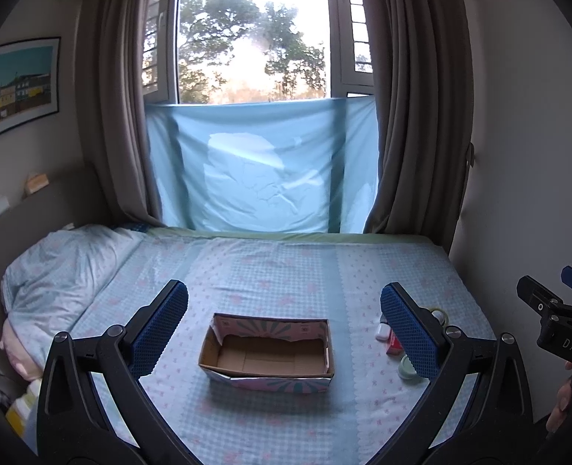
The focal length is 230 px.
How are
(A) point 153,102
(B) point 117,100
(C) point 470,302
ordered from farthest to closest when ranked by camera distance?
(A) point 153,102 → (B) point 117,100 → (C) point 470,302

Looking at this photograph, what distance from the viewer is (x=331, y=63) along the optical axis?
2.898 ft

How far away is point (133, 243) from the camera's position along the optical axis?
38.51 inches

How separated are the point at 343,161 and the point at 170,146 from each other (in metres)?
0.992

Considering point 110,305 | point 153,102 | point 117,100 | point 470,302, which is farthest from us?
point 153,102

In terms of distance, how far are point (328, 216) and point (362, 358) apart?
889 mm

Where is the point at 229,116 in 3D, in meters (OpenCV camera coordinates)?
(-0.291, -0.589, 1.050)

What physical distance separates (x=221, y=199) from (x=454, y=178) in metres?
1.286

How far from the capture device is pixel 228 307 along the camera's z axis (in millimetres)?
731

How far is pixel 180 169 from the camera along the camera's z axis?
4.045 ft

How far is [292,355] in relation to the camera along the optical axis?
57.6 centimetres

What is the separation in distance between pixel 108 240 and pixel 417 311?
4.114ft

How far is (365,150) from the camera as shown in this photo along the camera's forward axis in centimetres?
108.9

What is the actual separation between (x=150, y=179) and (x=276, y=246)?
83.4 cm

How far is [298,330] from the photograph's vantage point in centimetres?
59.2

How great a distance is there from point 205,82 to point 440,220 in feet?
4.779

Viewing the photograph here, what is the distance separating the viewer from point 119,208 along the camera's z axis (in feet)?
3.616

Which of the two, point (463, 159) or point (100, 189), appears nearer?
point (463, 159)

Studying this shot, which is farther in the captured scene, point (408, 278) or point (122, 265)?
point (122, 265)

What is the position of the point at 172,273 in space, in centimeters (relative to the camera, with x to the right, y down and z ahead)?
(-47.2, 17.6, 86.3)

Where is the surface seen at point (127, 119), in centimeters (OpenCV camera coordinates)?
(-79.2, -54.3, 83.6)

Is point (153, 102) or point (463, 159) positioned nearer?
point (463, 159)

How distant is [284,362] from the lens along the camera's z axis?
0.558 metres
